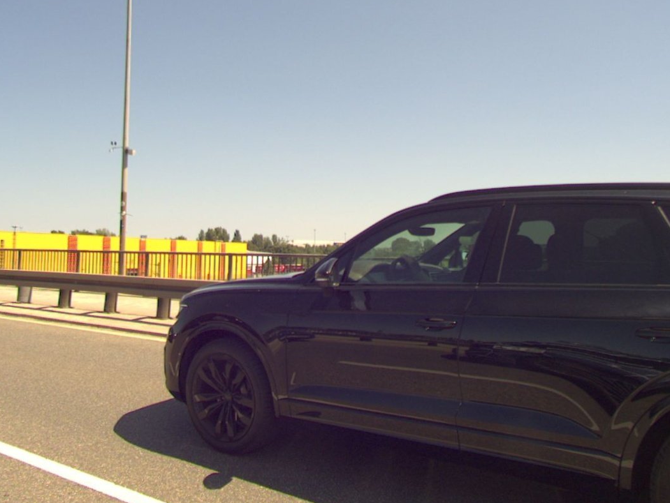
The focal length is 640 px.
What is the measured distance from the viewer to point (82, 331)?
945 centimetres

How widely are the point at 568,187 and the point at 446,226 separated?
25.5 inches

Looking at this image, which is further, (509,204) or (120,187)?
(120,187)

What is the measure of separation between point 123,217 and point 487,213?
12.8 m

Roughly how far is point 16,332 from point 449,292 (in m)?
7.96

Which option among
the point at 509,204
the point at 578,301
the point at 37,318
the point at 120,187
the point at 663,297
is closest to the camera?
the point at 663,297

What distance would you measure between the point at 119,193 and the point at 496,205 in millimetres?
12817

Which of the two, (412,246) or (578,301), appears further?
(412,246)

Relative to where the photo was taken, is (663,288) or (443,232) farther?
(443,232)

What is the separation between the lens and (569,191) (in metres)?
3.21

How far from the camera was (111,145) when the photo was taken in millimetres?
15110

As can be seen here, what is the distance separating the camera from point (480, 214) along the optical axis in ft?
11.5

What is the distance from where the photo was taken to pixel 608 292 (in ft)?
9.92

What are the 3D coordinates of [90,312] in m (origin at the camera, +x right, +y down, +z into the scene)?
(-4.32, 1.05, 10.96)

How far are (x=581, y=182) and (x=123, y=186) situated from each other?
13.3 m

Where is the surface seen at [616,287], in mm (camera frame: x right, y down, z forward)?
(1239, 149, 2961)

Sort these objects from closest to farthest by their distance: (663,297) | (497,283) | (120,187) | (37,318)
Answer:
(663,297), (497,283), (37,318), (120,187)

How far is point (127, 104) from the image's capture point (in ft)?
49.3

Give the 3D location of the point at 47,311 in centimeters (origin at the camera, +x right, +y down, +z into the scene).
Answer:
(-525, 106, 1124)

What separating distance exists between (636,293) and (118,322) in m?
8.36

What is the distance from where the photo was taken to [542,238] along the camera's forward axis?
370 cm

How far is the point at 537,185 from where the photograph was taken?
3.37 meters

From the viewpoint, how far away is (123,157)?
14948 mm
